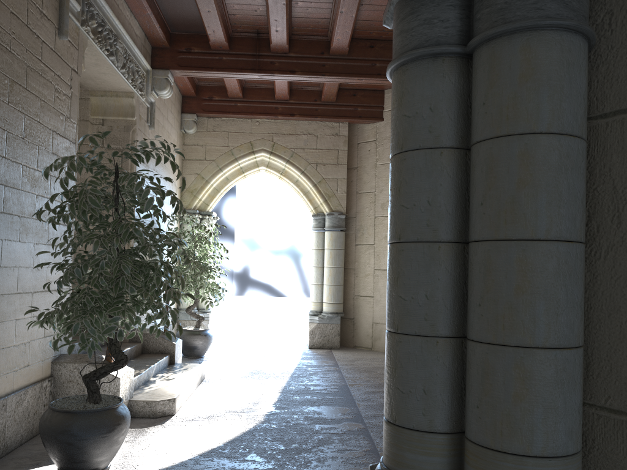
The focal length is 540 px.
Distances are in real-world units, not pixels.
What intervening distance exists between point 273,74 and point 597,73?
14.7 feet

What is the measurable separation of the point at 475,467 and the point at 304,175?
600 centimetres

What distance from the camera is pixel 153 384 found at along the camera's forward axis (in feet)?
13.2

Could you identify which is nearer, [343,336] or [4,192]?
[4,192]

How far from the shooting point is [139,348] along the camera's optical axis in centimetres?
478

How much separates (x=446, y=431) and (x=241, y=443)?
1976 millimetres

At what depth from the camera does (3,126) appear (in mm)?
2679

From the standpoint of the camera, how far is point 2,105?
2.67 meters

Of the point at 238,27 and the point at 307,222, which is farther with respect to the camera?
the point at 307,222

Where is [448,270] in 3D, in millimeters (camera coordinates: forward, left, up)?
(1322, -329, -26)

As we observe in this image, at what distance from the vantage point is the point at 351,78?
5.43 meters

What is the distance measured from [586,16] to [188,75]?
486 cm

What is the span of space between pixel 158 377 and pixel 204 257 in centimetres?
193

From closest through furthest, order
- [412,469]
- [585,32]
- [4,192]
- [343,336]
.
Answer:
[585,32] < [412,469] < [4,192] < [343,336]

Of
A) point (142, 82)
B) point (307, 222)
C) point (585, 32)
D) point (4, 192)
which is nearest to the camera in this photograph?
point (585, 32)

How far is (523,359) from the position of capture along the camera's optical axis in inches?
46.0

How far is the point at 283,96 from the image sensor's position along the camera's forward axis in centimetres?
673

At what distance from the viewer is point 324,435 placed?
10.7 feet

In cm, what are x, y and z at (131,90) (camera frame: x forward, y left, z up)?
(479, 160, 150)

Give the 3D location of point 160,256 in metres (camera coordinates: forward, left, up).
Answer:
(3.00, 0.85, 0.02)

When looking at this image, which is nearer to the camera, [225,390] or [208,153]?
[225,390]

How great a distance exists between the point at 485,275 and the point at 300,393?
332cm

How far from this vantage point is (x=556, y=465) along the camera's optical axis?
1.16 meters
